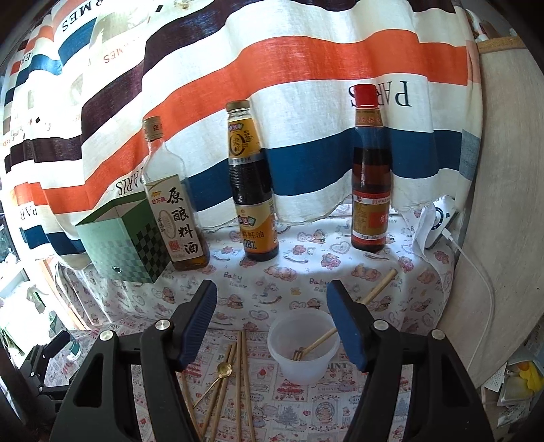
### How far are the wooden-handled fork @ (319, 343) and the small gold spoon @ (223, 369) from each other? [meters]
about 0.173 m

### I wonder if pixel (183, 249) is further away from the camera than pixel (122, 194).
no

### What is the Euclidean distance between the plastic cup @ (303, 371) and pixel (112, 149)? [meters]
about 0.495 m

